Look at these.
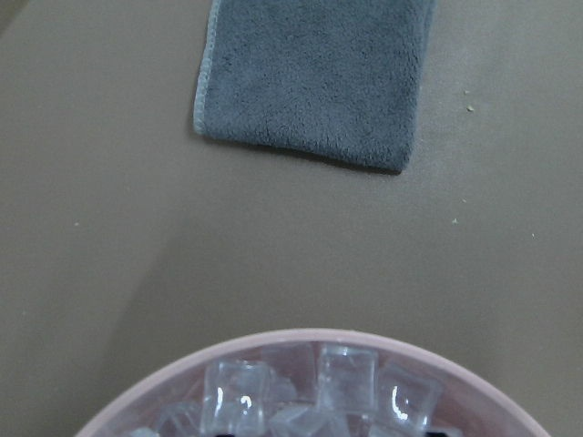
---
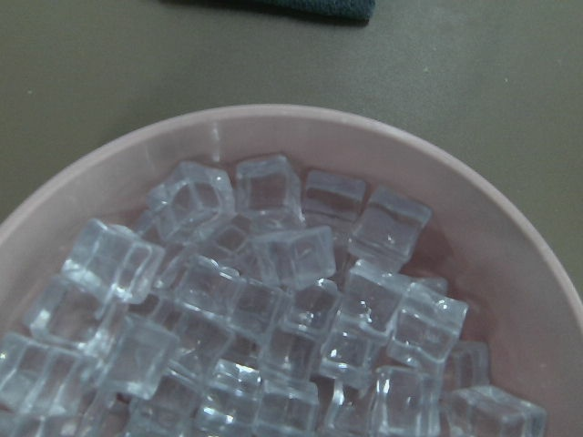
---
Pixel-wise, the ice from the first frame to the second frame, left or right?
left
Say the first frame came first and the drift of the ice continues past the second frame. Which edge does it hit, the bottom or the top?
the top
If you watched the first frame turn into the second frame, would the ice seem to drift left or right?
left
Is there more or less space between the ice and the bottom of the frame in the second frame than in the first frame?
more
